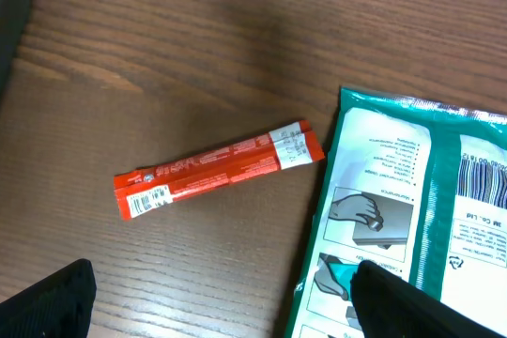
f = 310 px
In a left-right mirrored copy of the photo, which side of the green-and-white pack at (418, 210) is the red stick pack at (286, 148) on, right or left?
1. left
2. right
2.
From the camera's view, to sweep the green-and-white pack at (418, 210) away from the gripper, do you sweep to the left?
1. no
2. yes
1.
